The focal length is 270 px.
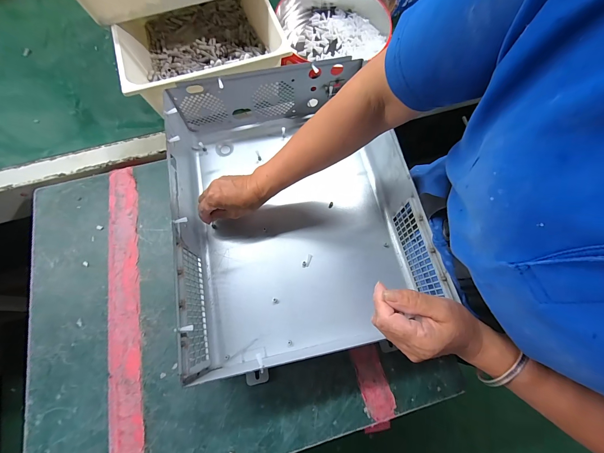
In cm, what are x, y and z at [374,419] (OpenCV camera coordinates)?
(10.1, 26.7, 36.8)

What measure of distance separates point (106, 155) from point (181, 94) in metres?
0.195

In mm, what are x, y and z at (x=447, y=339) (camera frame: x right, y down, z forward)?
(124, 96, 227)

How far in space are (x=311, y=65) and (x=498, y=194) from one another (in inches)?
14.11

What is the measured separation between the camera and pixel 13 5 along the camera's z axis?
1.978ft

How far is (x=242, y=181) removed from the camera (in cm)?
38.7

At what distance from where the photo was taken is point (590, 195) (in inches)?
5.76

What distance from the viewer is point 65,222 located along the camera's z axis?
0.439 m

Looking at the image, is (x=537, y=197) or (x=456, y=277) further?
(x=456, y=277)

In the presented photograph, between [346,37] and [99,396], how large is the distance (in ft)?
2.612

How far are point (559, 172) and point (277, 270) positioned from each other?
0.347m

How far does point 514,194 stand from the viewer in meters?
0.176

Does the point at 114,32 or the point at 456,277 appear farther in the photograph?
the point at 114,32

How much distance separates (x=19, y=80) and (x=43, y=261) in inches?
16.07

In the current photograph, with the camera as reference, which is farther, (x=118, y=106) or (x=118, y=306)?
(x=118, y=106)

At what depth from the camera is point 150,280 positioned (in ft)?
1.380

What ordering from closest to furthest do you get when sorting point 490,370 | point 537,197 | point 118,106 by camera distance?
point 537,197
point 490,370
point 118,106

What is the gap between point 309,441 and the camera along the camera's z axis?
0.360 meters

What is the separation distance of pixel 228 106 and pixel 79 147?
296mm

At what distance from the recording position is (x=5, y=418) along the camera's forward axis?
34.33 inches

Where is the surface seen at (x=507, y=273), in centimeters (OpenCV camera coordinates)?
(15.2, 3.4, 19.6)

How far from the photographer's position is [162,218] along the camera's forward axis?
45.4 cm

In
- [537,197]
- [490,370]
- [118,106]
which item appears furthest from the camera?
[118,106]
